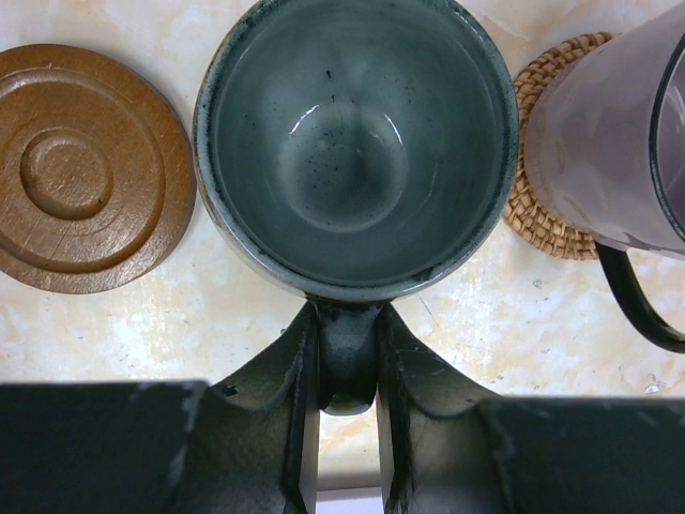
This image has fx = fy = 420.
The distance separating the purple-grey cup located at (599, 140) and the grey-green cup located at (353, 140) is roughly 8.1 centimeters.
From where the picture was taken, the purple-grey cup located at (599, 140) is about 13.5 centimeters away.
The camera sees the grey-green cup located at (353, 140) at a depth of 12.6 centimeters.
Seen from the camera, the wooden coaster located at (80, 172) lies at a depth of 19.0 centimeters.
Point (508, 95) has a depth from the camera of 10.5 centimeters.
The depth at point (122, 208) is 19.1 centimeters.
The depth at the woven coaster located at (546, 214) is 20.6 centimeters.
